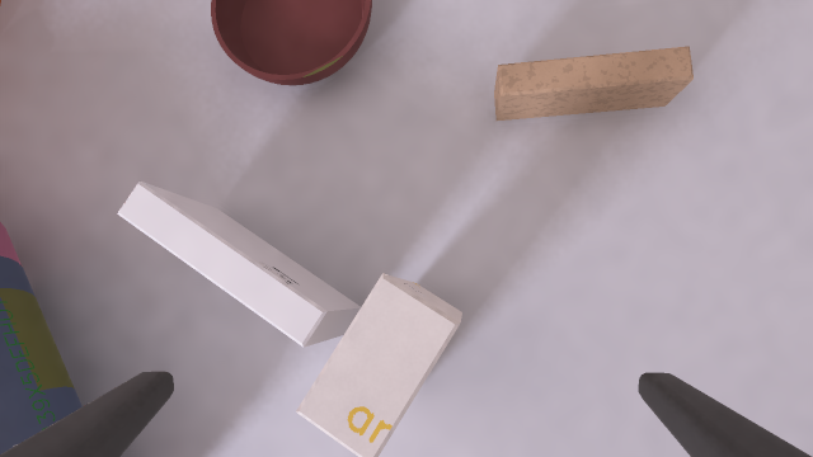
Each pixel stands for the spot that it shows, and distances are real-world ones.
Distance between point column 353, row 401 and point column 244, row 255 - 0.056 m
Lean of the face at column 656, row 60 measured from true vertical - 90 deg
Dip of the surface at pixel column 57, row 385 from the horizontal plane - 78 deg
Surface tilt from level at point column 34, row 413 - 81 deg
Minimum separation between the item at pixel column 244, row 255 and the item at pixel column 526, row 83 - 0.082 m
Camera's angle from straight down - 10 deg
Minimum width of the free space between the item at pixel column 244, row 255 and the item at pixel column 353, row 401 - 0.011 m
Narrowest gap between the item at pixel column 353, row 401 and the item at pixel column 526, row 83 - 0.064 m
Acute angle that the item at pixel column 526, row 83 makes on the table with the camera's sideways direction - 3 deg
